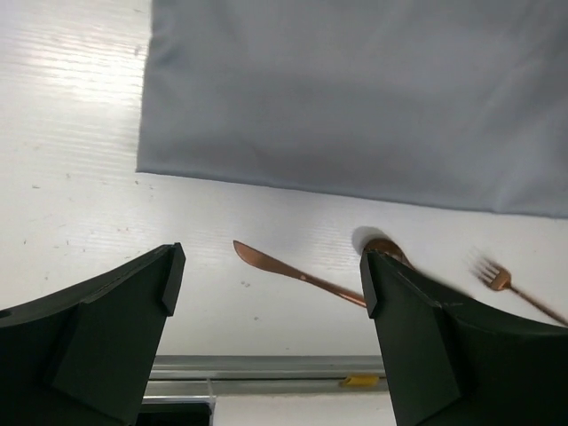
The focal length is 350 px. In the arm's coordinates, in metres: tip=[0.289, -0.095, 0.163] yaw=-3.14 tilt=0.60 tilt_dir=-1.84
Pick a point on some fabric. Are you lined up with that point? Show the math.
Fabric: at (429, 102)
Where the gripper would land if lowered straight down: (245, 185)
Error right in the picture ~ 0.154 m
Error up in the picture ~ 0.066 m
Picture right, in the arm's axes = (cos(yaw), sin(yaw)) = (cos(-3.14), sin(-3.14)) = (-1.000, -0.002)
Picture up, in the arm's axes = (-sin(yaw), cos(yaw)) = (0.002, -1.000)
Move = error right * picture right + error up * picture up = 0.154 * (-1.000, -0.002) + 0.066 * (0.002, -1.000) = (-0.154, -0.066) m
Target = tip + move = (0.289, -0.095) + (-0.154, -0.066) = (0.135, -0.161) m
Length of the move = sqrt((-0.154)**2 + (-0.066)**2) = 0.168 m
Lined up (within 0.02 m)? 0.168 >= 0.02, so no
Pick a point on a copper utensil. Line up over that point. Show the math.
Copper utensil: at (255, 257)
Where the gripper would land if lowered straight down: (245, 185)
Error right in the picture ~ 0.009 m
Error up in the picture ~ -0.072 m
Picture right, in the arm's axes = (cos(yaw), sin(yaw)) = (cos(-3.14), sin(-3.14)) = (-1.000, -0.002)
Picture up, in the arm's axes = (-sin(yaw), cos(yaw)) = (0.002, -1.000)
Move = error right * picture right + error up * picture up = 0.009 * (-1.000, -0.002) + (-0.072) * (0.002, -1.000) = (-0.009, 0.072) m
Target = tip + move = (0.289, -0.095) + (-0.009, 0.072) = (0.280, -0.023) m
Length of the move = sqrt((-0.009)**2 + 0.072**2) = 0.073 m
Lined up already (within 0.02 m)? 0.073 >= 0.02, so no
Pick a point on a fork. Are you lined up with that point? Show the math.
Fork: at (490, 272)
Where the gripper would land if lowered straight down: (245, 185)
Error right in the picture ~ 0.259 m
Error up in the picture ~ -0.105 m
Picture right, in the arm's axes = (cos(yaw), sin(yaw)) = (cos(-3.14), sin(-3.14)) = (-1.000, -0.002)
Picture up, in the arm's axes = (-sin(yaw), cos(yaw)) = (0.002, -1.000)
Move = error right * picture right + error up * picture up = 0.259 * (-1.000, -0.002) + (-0.105) * (0.002, -1.000) = (-0.259, 0.104) m
Target = tip + move = (0.289, -0.095) + (-0.259, 0.104) = (0.030, 0.009) m
Length of the move = sqrt((-0.259)**2 + 0.104**2) = 0.279 m
Lined up (within 0.02 m)? 0.279 >= 0.02, so no
